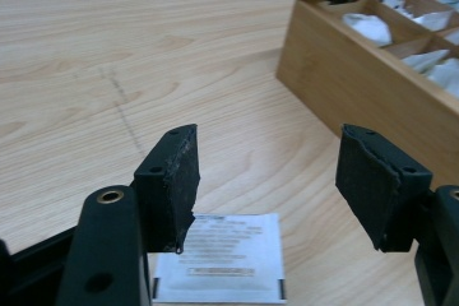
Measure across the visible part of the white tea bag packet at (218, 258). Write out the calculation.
Real size ≈ 6.9 cm
Edge pixels: (157, 258), (281, 258)
Size in the image = 281 - 157 = 124 px
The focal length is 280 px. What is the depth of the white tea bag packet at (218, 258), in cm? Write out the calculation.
Depth = focal length · real size / size in the image = 280 · 6.9 / 124 = 15.6 cm
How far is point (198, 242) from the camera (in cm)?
15.8
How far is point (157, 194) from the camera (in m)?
0.074
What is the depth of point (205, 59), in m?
0.274
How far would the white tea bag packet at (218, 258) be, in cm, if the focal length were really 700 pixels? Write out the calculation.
Depth = focal length · real size / size in the image = 700 · 6.9 / 124 = 39.0 cm
